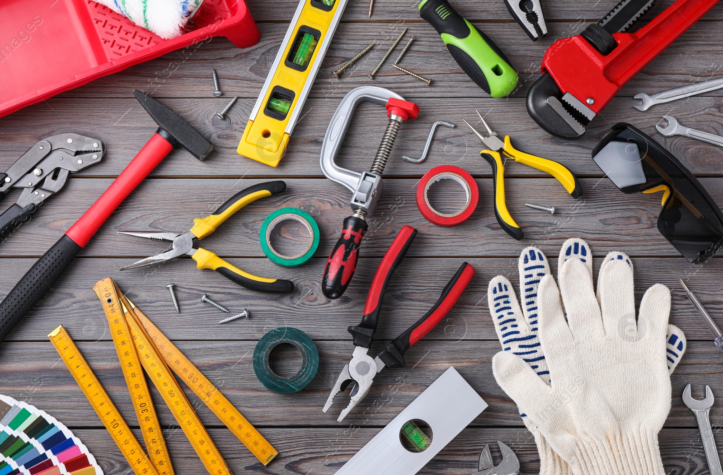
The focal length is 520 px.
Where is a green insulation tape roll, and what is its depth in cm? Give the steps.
Position in the image: (302, 348)
Endpoints: (280, 393), (291, 327)
Span in the image = sqrt((291 - 280)**2 + (393 - 327)**2) = 67 px
Physical span ~ 6.2 cm
Depth = focal length * physical span / span in the image = 520 * 6.2 / 67 = 48.1 cm
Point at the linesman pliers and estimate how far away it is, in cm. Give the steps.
Position in the image: (371, 318)
Endpoints: (336, 419), (415, 230)
Span in the image = sqrt((415 - 336)**2 + (419 - 230)**2) = 205 px
Physical span ~ 18.8 cm
Depth = focal length * physical span / span in the image = 520 * 18.8 / 205 = 47.7 cm
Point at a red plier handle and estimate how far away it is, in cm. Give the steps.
Position in the image: (380, 286)
Endpoints: (357, 346), (408, 226)
Span in the image = sqrt((408 - 357)**2 + (346 - 226)**2) = 130 px
Physical span ~ 12.0 cm
Depth = focal length * physical span / span in the image = 520 * 12.0 / 130 = 48.0 cm
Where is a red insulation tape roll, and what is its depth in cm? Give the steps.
Position in the image: (447, 175)
Endpoints: (422, 215), (471, 174)
Span in the image = sqrt((471 - 422)**2 + (215 - 174)**2) = 64 px
Physical span ~ 6.1 cm
Depth = focal length * physical span / span in the image = 520 * 6.1 / 64 = 49.6 cm
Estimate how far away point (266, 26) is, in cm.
53.9
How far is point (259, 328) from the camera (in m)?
0.51
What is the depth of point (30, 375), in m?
0.51
